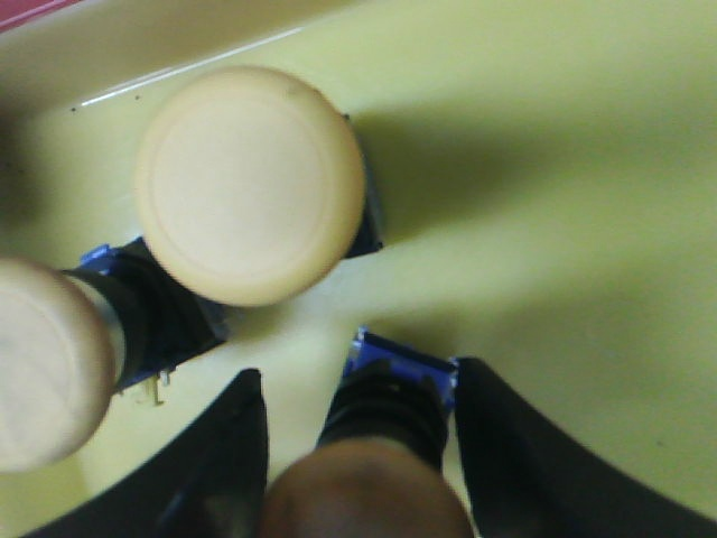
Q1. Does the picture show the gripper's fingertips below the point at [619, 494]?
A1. No.

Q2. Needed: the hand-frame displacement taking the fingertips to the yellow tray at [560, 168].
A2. Travel 5.5 centimeters to the right, 3.9 centimeters up and 5.9 centimeters forward.

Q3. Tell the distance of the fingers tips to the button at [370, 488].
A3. About 3.8 centimeters straight-line.

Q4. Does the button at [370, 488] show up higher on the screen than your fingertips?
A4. No.

